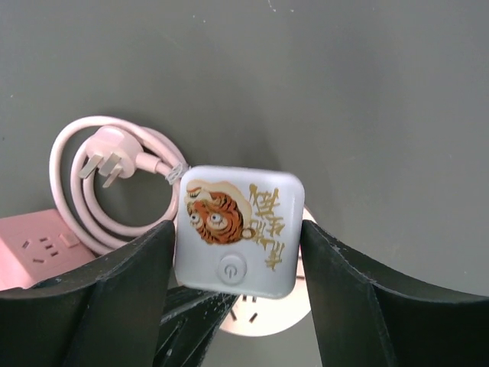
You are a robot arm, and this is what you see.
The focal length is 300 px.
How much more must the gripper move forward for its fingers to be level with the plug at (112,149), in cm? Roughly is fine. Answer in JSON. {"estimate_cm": 7}
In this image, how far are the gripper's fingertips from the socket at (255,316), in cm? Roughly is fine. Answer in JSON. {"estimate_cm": 8}
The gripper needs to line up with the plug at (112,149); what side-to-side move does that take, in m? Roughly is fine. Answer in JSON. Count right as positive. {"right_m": -0.09}
